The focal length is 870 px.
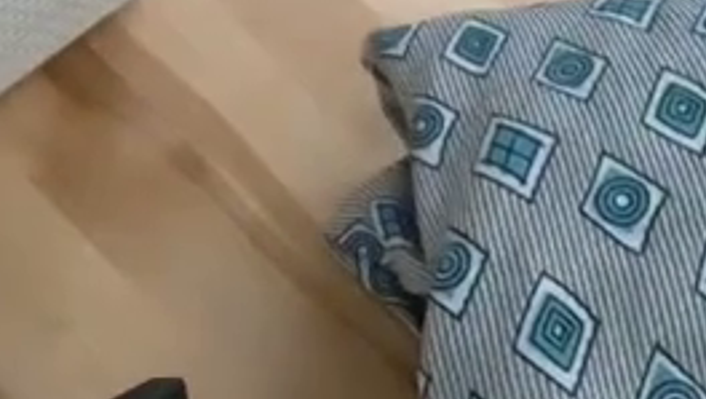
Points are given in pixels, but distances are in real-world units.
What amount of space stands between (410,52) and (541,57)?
33 millimetres

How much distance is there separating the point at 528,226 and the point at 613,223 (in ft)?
0.058

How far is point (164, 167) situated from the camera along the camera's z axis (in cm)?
27.8

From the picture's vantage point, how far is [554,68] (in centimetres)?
20.3

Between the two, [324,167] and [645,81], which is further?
[324,167]

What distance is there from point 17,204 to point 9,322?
35 millimetres

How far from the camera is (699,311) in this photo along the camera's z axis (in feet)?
0.555

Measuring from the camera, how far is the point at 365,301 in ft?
0.901

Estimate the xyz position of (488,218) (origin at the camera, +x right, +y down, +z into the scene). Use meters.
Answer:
(0.029, 0.004, 0.185)

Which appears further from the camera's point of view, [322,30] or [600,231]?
[322,30]

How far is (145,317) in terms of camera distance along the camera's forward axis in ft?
0.850

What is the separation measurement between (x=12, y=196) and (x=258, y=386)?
3.56 inches

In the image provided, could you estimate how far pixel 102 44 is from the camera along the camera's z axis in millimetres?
289

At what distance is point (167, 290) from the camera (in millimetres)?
264

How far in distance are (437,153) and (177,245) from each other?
103mm

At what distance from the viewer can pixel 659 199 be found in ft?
0.588

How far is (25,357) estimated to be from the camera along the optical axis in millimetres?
245

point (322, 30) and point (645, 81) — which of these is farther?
point (322, 30)

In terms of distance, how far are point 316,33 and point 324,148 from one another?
4.5cm

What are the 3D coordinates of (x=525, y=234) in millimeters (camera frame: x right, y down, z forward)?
(36, 7, 181)

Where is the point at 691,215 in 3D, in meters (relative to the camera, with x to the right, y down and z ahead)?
(0.070, 0.003, 0.176)
